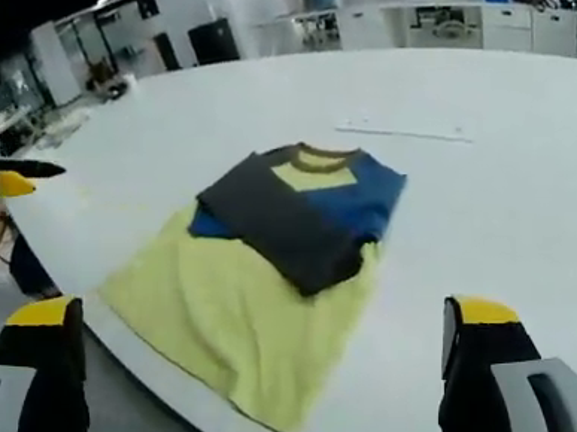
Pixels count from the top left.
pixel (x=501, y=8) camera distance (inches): 56.8
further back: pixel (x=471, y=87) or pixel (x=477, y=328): pixel (x=471, y=87)
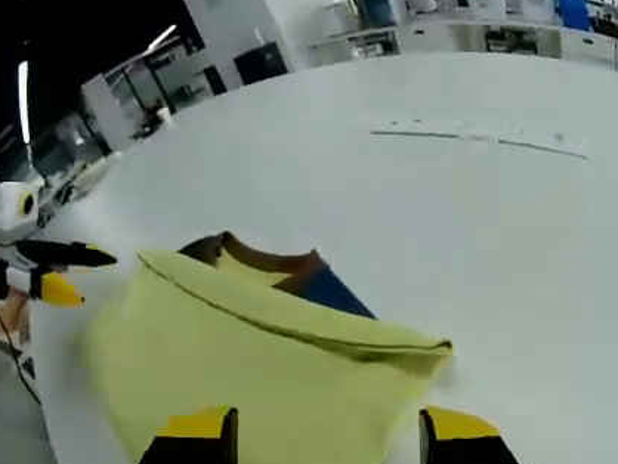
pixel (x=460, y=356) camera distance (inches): 6.2
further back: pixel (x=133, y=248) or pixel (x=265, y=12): pixel (x=265, y=12)
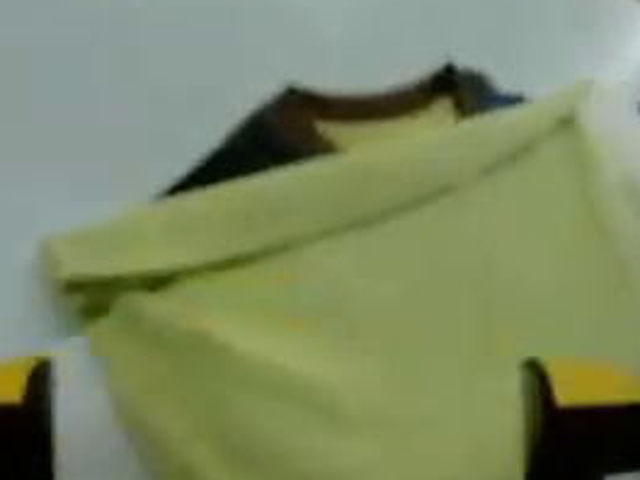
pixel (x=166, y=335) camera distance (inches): 6.4
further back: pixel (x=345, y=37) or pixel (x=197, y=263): pixel (x=345, y=37)
